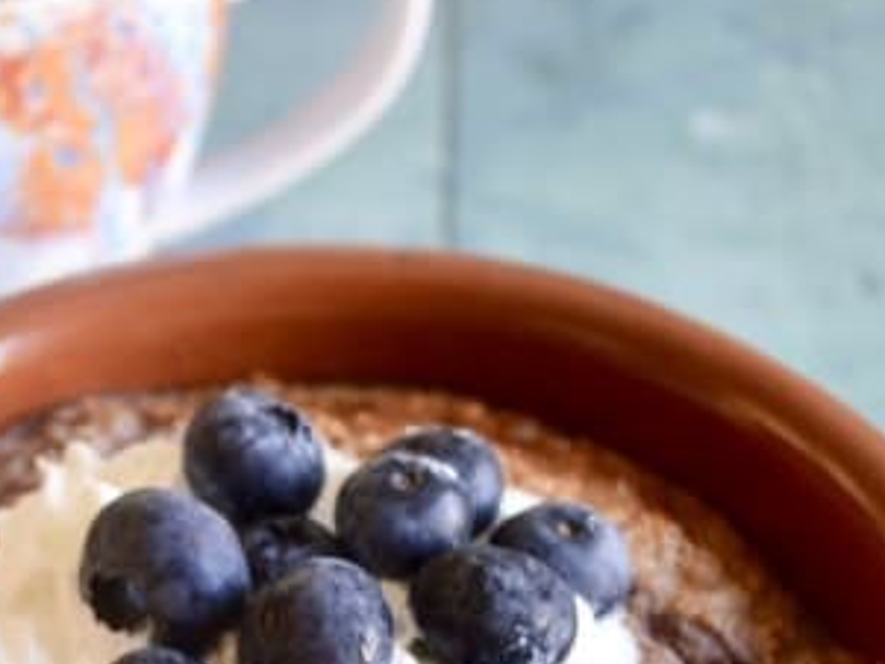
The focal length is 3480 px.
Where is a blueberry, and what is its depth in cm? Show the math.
Location: (166, 568)
Edges: (92, 527), (239, 609)
Apparent size = sqrt((239 - 92)**2 + (609 - 527)**2) = 168 px
True size ~ 1.7 cm
Depth = focal length * true size / apparent size = 3480 * 1.7 / 168 = 35.2 cm
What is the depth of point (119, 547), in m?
0.344
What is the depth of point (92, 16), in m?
0.415
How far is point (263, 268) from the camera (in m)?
0.397
